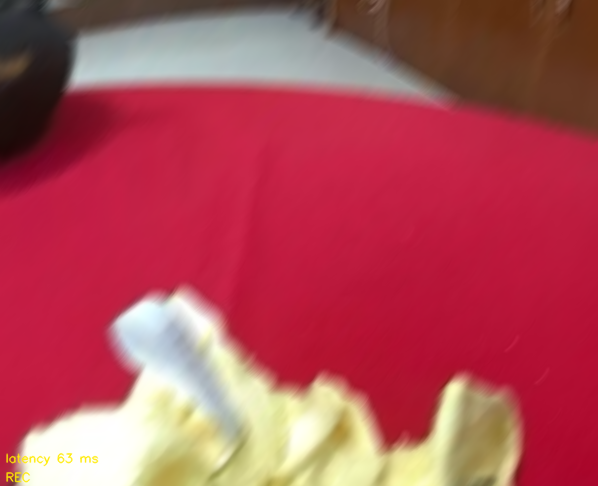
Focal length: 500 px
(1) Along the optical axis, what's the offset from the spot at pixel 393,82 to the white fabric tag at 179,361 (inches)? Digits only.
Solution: -63.9
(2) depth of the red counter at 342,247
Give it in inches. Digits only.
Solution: 8.1
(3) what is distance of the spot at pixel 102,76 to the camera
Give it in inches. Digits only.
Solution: 64.5
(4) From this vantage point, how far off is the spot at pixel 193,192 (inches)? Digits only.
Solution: 9.1
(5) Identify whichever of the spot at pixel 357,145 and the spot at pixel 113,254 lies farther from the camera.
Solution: spot at pixel 357,145
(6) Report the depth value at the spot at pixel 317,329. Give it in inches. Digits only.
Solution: 6.6
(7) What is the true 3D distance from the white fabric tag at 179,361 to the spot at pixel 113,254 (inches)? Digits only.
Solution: 5.0
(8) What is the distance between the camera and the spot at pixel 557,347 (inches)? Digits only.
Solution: 6.7
